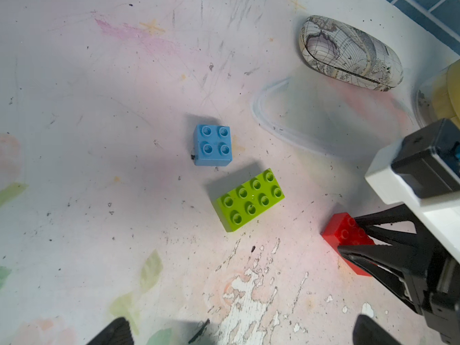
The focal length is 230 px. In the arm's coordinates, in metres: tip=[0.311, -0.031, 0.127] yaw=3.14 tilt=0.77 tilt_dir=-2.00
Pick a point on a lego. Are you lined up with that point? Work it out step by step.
Lego: pixel (212, 145)
Where the gripper would land, going straight down: (191, 278)
Error right in the picture: about 0.011 m
Error up in the picture: about 0.111 m
Picture right, in the arm's axes = (cos(yaw), sin(yaw)) = (cos(3.14), sin(3.14)) = (-1.000, 0.002)
Picture up, in the arm's axes = (-sin(yaw), cos(yaw)) = (-0.002, -1.000)
Move = error right * picture right + error up * picture up = 0.011 * (-1.000, 0.002) + 0.111 * (-0.002, -1.000) = (-0.011, -0.111) m
Target = tip + move = (0.311, -0.031) + (-0.011, -0.111) = (0.300, -0.142) m
Distance to move = sqrt((-0.011)^2 + (-0.111)^2) = 0.112 m
Lined up (within 0.02 m)? 0.112 >= 0.02, so no
